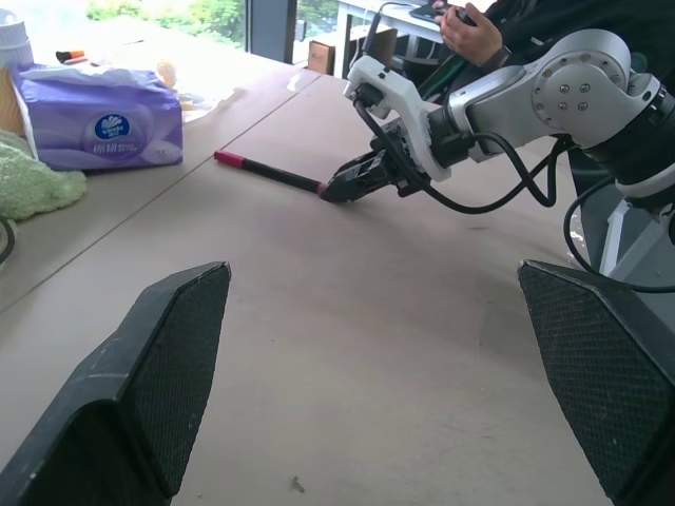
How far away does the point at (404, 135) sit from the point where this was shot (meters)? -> 0.33 m
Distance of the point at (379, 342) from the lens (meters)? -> 0.28 m
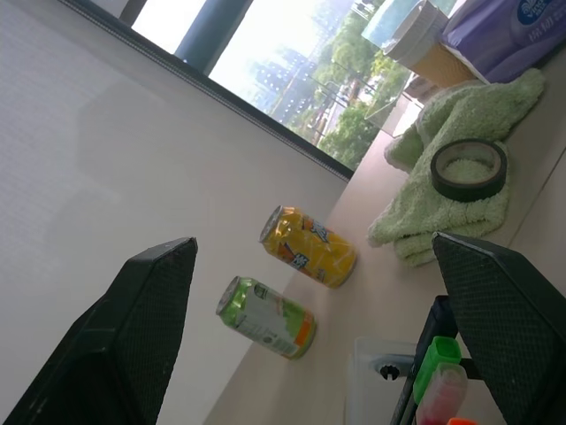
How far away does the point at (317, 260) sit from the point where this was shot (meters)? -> 0.38 m
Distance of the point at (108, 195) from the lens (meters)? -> 0.61 m
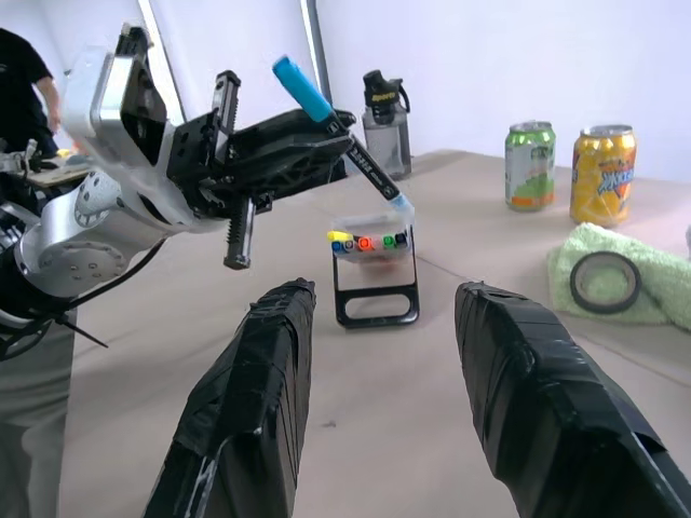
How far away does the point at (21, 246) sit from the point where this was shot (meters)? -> 0.30 m
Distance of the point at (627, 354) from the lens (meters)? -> 0.31 m
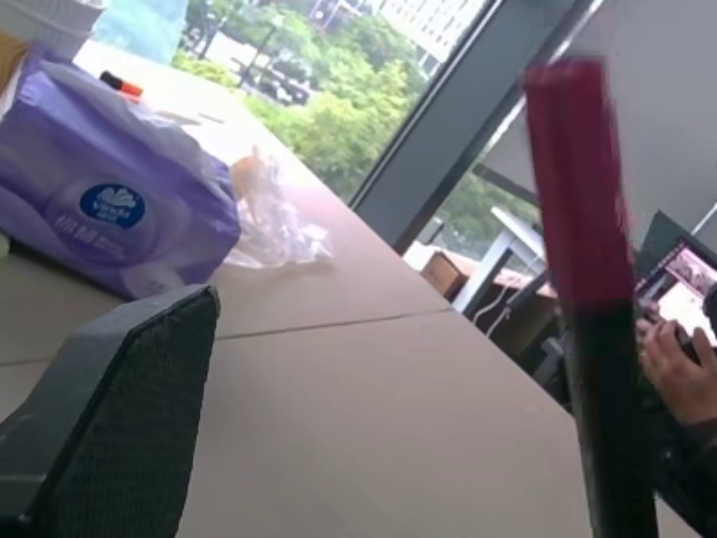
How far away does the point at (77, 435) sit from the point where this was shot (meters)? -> 0.06 m
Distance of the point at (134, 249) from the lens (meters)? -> 0.33 m
